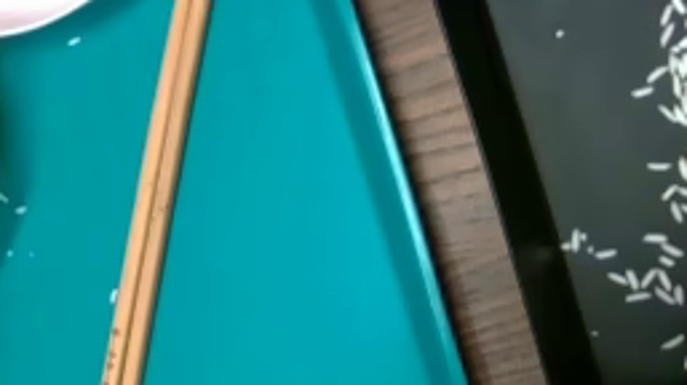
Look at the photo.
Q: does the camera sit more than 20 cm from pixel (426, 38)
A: Yes
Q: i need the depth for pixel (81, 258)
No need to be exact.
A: 33 cm
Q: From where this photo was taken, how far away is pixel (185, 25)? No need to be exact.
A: 32 cm
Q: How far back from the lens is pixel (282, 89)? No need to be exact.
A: 31 cm
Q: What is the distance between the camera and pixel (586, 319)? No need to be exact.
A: 28 cm
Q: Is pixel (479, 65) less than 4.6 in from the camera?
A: No
